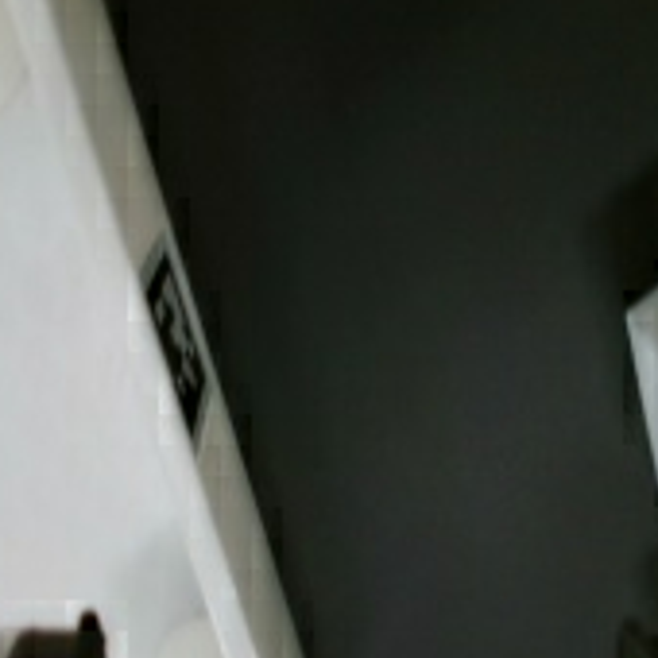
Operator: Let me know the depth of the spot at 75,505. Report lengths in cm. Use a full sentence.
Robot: In this image, the depth of the spot at 75,505 is roughly 15.2 cm.
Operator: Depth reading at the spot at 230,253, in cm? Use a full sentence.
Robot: In this image, the depth of the spot at 230,253 is roughly 14.5 cm.
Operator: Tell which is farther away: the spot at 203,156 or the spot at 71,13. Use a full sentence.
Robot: Of the pair the spot at 203,156 and the spot at 71,13, the one farther out is the spot at 203,156.
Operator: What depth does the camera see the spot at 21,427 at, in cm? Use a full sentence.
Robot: From where the picture was taken, the spot at 21,427 is about 14.7 cm away.
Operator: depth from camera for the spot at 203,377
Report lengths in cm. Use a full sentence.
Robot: Seen from the camera, the spot at 203,377 lies at a depth of 14.2 cm.
